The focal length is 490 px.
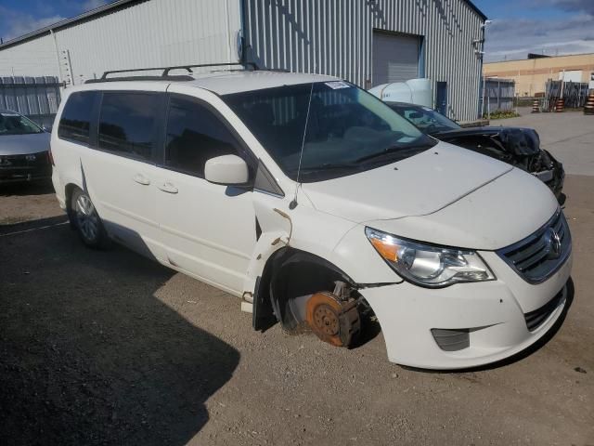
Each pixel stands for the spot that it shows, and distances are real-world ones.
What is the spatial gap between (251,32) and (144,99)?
26.3ft

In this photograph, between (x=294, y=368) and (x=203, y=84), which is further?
(x=203, y=84)

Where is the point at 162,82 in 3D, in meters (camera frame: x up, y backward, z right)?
(1.18, -4.11, -1.13)

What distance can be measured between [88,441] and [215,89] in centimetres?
247

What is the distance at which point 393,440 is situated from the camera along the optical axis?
8.26 feet

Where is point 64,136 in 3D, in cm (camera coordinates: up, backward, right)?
(97, -547, -260)

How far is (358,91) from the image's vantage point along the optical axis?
14.2 ft

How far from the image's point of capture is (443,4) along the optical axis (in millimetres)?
18484

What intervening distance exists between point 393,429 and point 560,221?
1764mm

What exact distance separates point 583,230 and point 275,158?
168 inches

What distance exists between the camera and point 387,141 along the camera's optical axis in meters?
3.74

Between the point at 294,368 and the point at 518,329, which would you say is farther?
the point at 294,368

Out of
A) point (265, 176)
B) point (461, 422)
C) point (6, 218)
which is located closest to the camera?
point (461, 422)

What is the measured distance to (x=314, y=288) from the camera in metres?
3.33

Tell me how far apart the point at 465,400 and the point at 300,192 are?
1530 mm

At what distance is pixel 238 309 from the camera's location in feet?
13.2

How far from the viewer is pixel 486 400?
2750 mm

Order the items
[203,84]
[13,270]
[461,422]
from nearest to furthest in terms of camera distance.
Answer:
1. [461,422]
2. [203,84]
3. [13,270]

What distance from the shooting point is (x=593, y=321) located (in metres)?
3.53

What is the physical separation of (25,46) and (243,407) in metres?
25.4

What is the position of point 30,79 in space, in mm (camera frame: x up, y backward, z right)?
(4494, -15312, -8364)

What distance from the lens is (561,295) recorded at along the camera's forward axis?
307 centimetres
